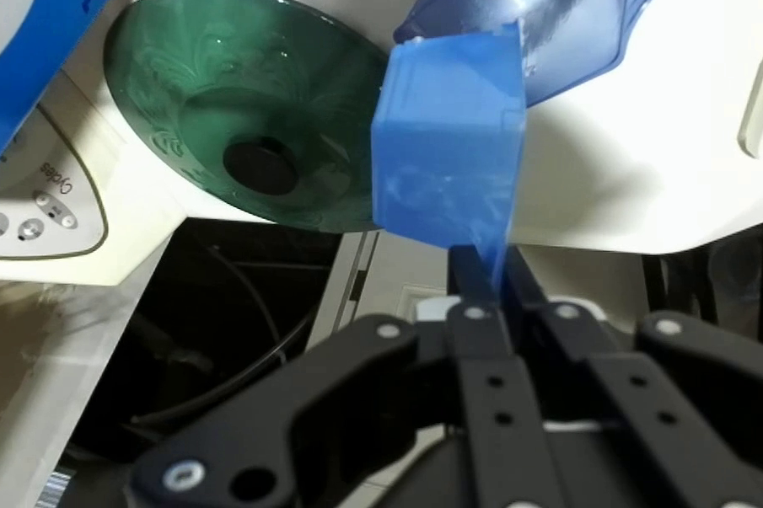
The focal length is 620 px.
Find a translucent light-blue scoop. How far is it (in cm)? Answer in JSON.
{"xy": [444, 153], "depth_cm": 15.7}
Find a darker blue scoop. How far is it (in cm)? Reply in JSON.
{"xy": [576, 12], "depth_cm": 22.1}
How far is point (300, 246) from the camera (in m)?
2.188
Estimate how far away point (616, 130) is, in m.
0.361
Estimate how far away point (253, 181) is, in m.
0.426
